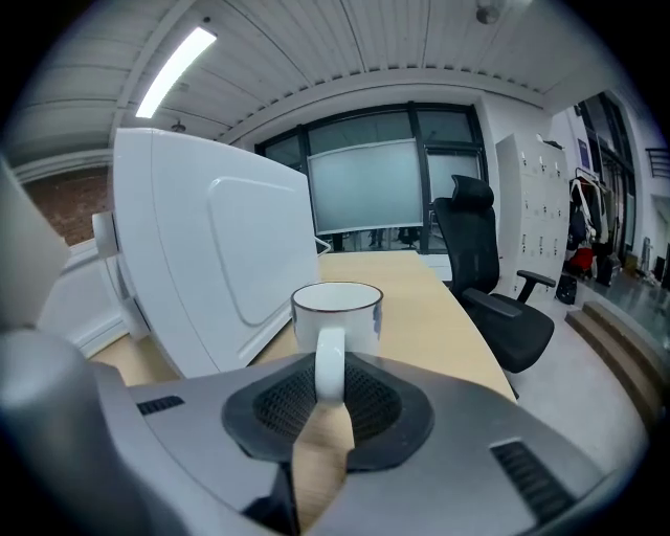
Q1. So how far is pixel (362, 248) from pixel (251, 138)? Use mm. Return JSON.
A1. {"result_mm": 2769}

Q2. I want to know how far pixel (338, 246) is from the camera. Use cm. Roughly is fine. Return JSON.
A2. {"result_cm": 270}

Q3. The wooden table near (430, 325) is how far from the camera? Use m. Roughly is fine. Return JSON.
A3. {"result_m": 0.25}

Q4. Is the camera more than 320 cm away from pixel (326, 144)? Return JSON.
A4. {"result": false}

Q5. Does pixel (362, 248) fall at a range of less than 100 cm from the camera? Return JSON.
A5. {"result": false}

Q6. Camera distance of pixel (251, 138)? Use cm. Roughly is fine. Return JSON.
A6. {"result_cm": 208}

